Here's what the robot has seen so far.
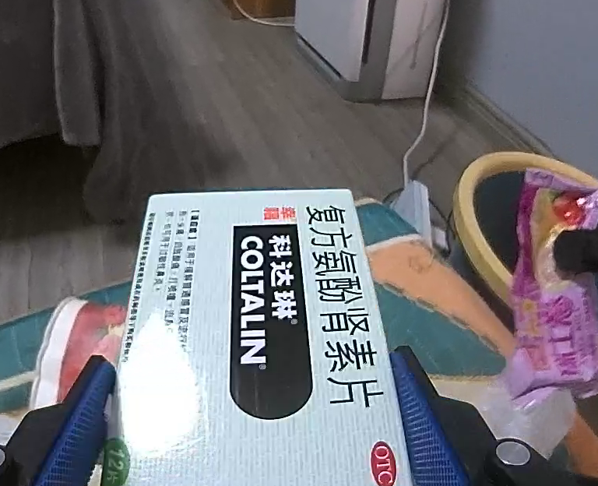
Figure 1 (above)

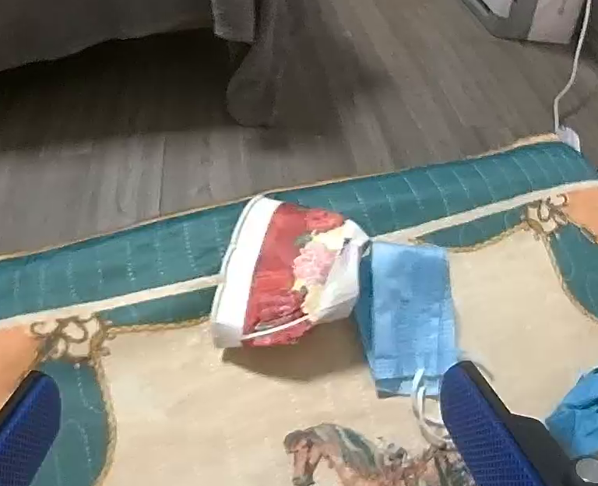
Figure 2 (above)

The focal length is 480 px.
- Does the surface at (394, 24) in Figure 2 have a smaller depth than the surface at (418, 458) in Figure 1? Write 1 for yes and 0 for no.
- 0
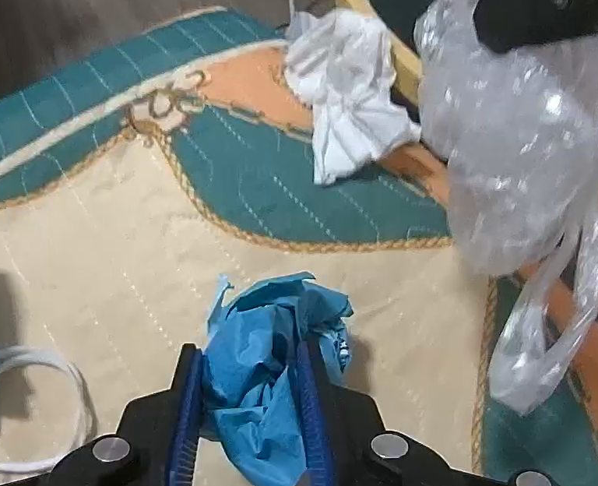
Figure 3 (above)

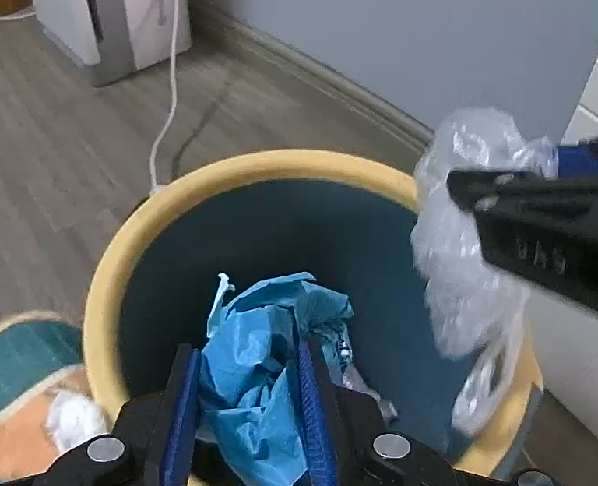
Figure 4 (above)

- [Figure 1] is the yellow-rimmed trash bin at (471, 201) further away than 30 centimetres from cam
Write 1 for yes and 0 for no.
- 1
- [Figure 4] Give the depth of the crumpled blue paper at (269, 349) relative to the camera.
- 11.6 centimetres.
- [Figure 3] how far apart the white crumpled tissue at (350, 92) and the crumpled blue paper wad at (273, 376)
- 14.2 centimetres.
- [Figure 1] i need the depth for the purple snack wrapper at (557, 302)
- 19.6 centimetres.
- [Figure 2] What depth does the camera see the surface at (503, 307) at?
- 28.1 centimetres.
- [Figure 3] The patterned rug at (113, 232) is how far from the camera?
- 18.5 centimetres.
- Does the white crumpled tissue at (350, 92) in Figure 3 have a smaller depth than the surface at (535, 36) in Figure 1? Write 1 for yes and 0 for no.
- 1
